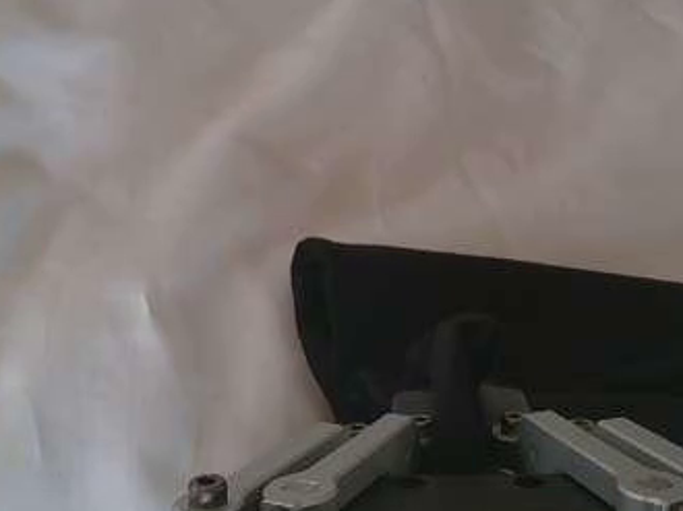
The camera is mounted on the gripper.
(1) Give the 3D distance separating the spot at (x=431, y=261) and the spot at (x=65, y=431).
1: 0.077 metres 2: 0.144 metres
Solution: 2
(2) Need to know the nearer one: the spot at (x=65, y=431) or the spot at (x=164, y=112).
1: the spot at (x=164, y=112) 2: the spot at (x=65, y=431)
Solution: 2
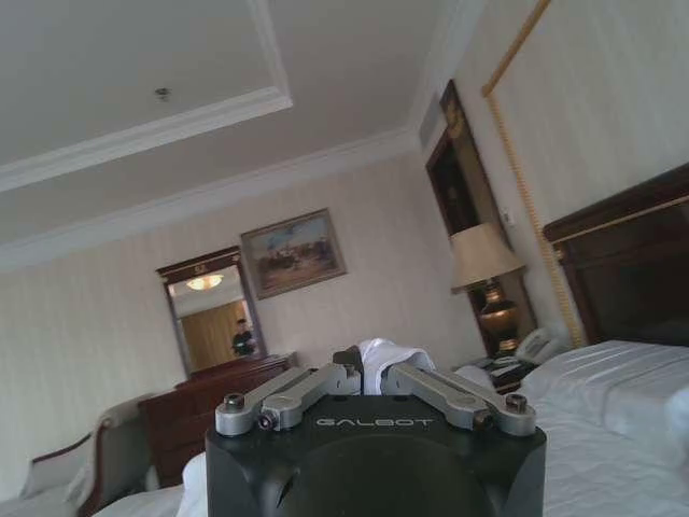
(3) Give the 3D distance separating the spot at (x=479, y=64) and the spot at (x=533, y=382).
1: 0.868 metres 2: 0.457 metres 3: 1.647 metres 4: 0.241 metres
Solution: 3
(4) Need to know the nearer one: the spot at (x=449, y=319) or the spot at (x=533, y=382).
1: the spot at (x=449, y=319) 2: the spot at (x=533, y=382)
Solution: 2
